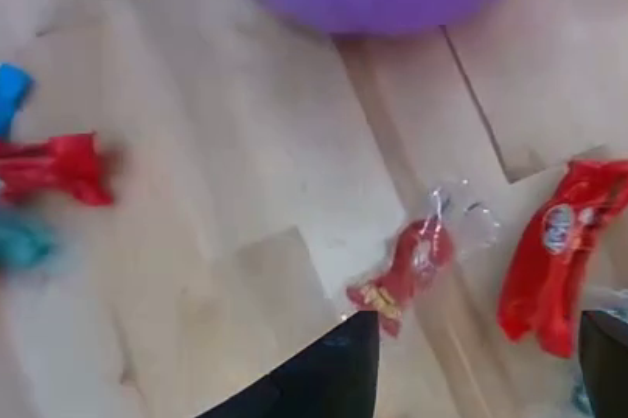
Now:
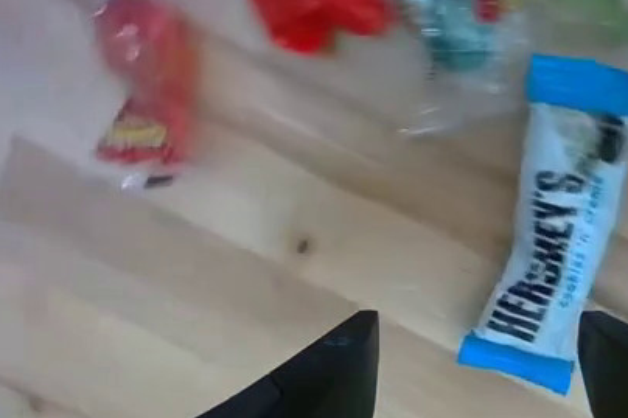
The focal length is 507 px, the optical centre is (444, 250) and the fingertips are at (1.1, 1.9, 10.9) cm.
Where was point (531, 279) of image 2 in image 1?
out of view
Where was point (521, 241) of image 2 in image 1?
out of view
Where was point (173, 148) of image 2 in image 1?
[394, 326]
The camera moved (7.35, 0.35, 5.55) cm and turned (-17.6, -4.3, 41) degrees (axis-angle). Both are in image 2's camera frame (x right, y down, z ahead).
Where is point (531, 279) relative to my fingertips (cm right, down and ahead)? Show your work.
Same point in image 1: out of view, so can't triangulate
Depth by eye ≈ 14.4 cm
Right of the camera = (x - centre x) * depth / focal length = (531 - 444) * 14.4 / 507 = 2.5 cm
Down from the camera = (y - centre y) * depth / focal length = (279 - 250) * 14.4 / 507 = 0.8 cm
From the fingertips = (right, down, depth) - fingertips = (2.5, 0.8, 14.4) - (1.1, 1.9, 10.9) = (1.4, -1.1, 3.5) cm
Is that point where the fingertips would close? no
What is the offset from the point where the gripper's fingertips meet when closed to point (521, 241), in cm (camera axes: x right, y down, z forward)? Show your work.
Same point in image 1: out of view, so can't triangulate
Depth by eye ≈ 14.4 cm
Right of the camera = (x - centre x) * depth / focal length = (521 - 444) * 14.4 / 507 = 2.2 cm
Down from the camera = (y - centre y) * depth / focal length = (241 - 250) * 14.4 / 507 = -0.3 cm
From the fingertips = (right, down, depth) - fingertips = (2.2, -0.3, 14.4) - (1.1, 1.9, 10.9) = (1.1, -2.2, 3.5) cm
Is that point where the fingertips would close? no
